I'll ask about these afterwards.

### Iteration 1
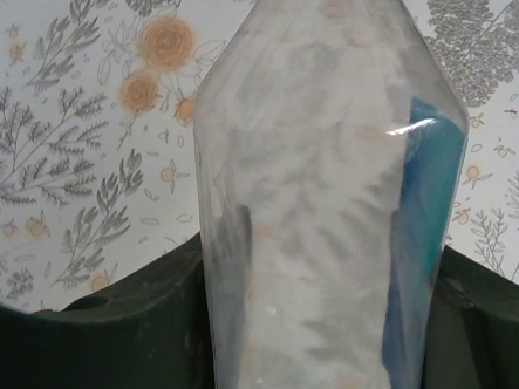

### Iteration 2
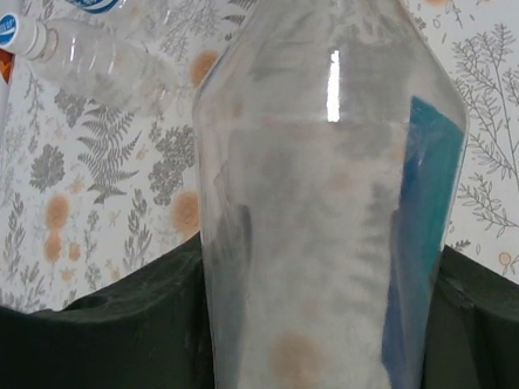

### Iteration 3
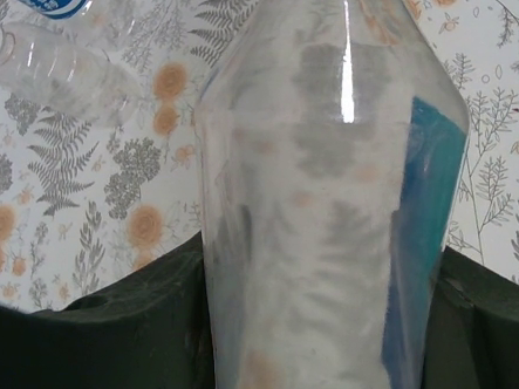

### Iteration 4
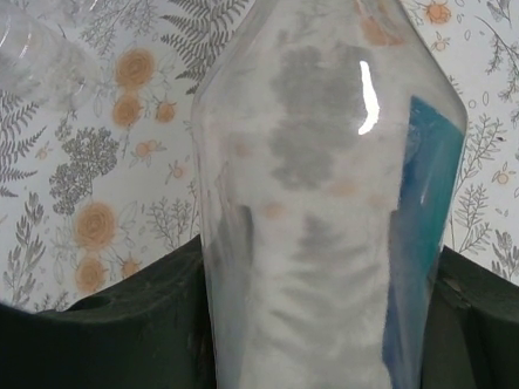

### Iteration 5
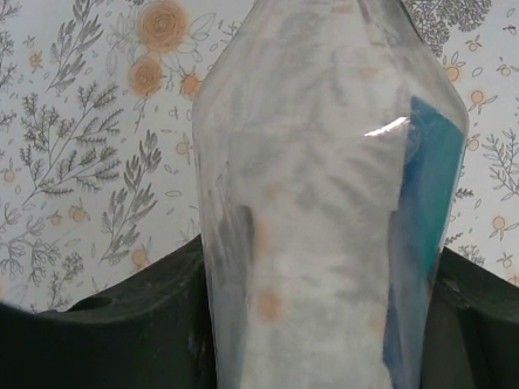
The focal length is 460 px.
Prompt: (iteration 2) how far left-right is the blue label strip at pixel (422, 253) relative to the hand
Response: 0.8 inches right

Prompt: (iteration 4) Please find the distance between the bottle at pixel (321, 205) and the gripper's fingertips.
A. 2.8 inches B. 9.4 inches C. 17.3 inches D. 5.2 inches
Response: A

